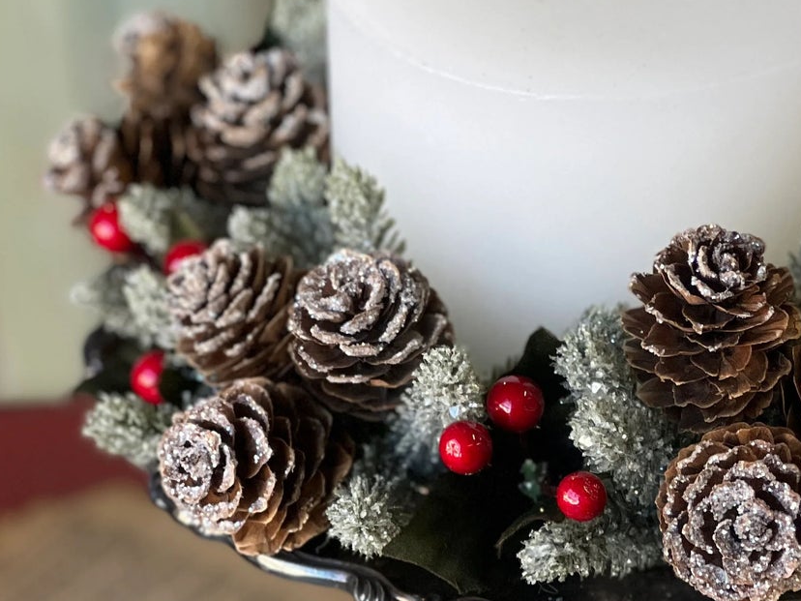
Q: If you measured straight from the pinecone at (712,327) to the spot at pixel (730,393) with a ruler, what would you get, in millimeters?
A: Looks like 12 millimetres.
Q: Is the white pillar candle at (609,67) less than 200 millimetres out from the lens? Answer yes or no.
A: No
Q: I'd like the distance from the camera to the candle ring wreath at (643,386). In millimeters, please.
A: Estimated at 503 millimetres.
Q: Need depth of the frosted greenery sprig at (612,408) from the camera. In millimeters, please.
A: I'd say 502 millimetres.
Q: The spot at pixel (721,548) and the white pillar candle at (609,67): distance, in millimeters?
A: They're about 89 millimetres apart.
